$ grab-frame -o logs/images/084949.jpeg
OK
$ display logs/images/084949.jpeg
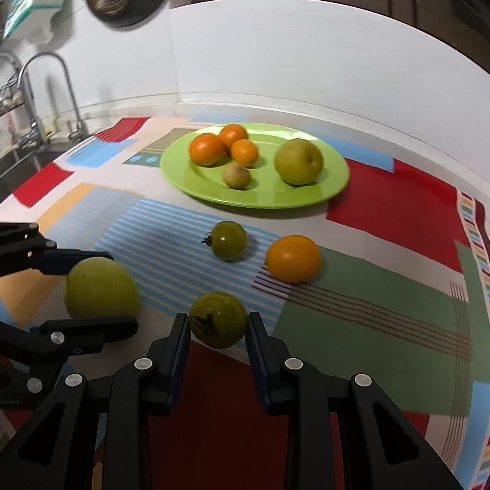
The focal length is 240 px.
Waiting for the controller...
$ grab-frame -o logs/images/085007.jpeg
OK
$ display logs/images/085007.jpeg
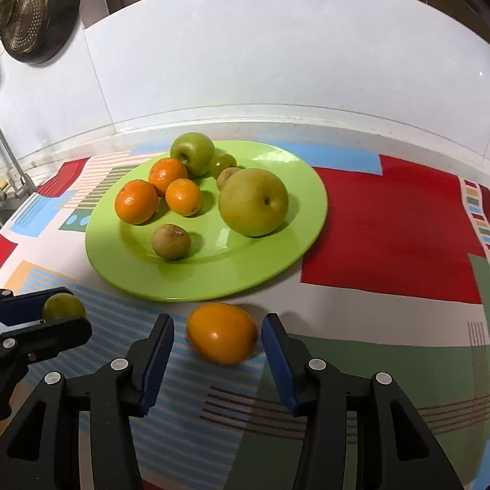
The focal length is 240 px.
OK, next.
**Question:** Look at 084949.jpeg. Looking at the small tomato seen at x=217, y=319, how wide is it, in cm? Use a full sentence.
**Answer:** A gripper closing on the small tomato seen at x=217, y=319 needs an opening of about 2.8 cm.

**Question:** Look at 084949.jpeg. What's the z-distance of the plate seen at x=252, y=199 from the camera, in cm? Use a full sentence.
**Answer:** As far as I can tell, the plate seen at x=252, y=199 is 19.5 cm from the camera.

